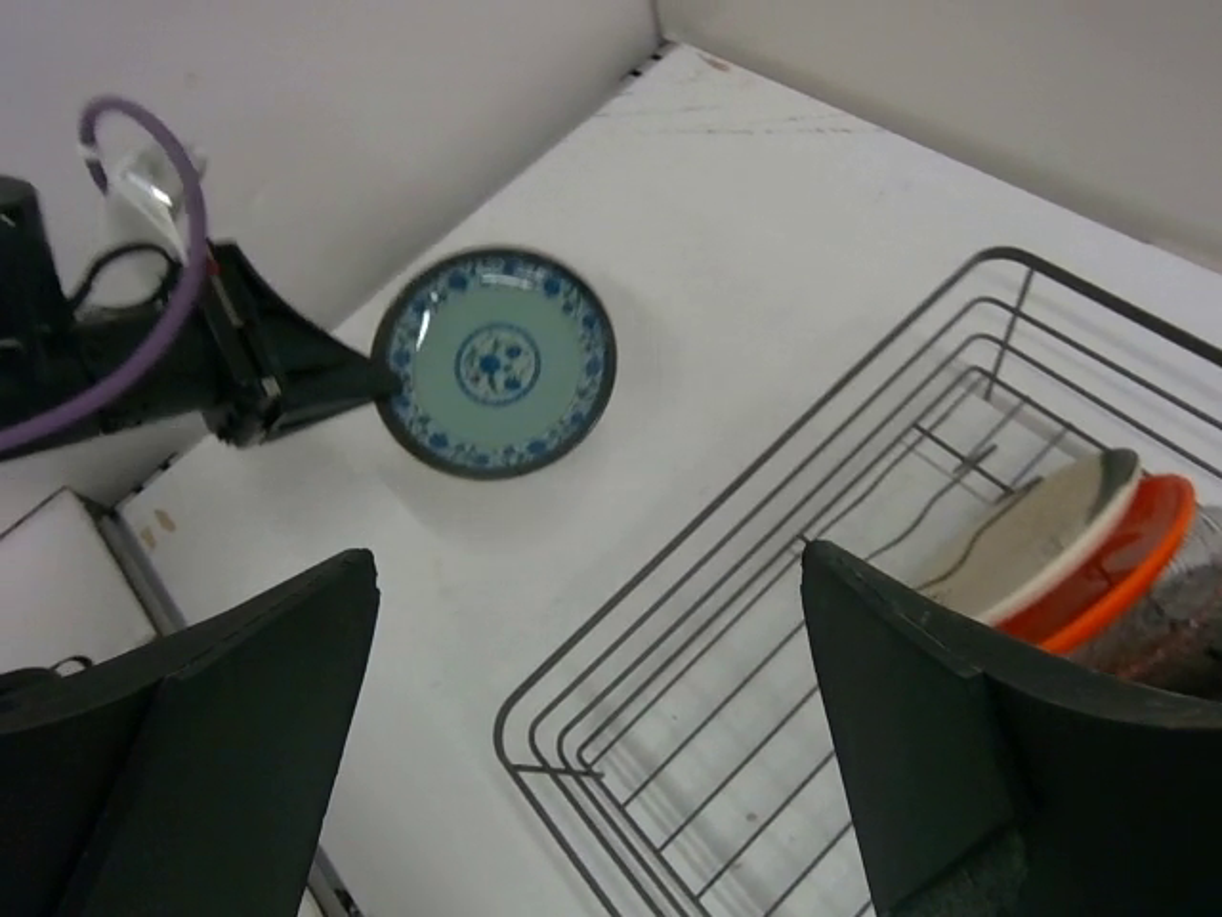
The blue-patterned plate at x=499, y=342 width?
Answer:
~138 mm.
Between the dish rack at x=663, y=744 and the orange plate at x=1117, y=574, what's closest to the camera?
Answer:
The orange plate.
